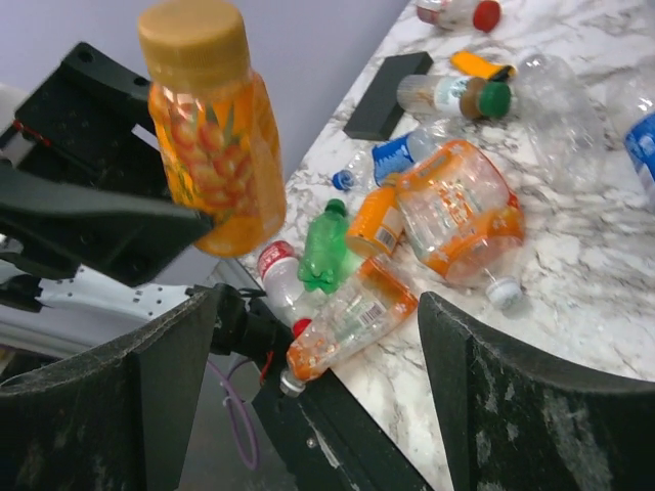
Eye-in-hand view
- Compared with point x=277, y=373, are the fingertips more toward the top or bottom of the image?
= Top.
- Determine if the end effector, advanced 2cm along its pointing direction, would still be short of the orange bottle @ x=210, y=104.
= Yes.
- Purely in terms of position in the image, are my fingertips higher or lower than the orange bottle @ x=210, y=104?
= Lower.
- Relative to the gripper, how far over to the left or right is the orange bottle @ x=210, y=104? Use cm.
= 4.0 to the left
